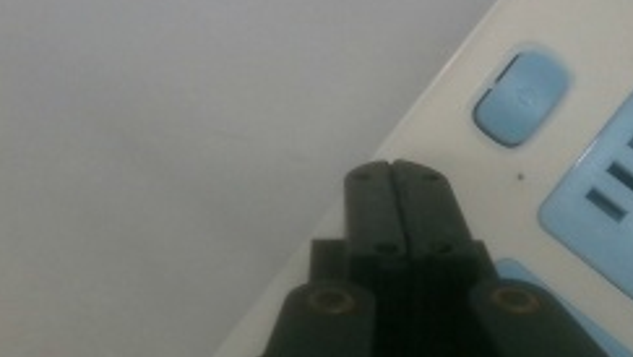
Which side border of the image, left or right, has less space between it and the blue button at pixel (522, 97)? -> Right
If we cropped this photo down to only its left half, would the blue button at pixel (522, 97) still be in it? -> No
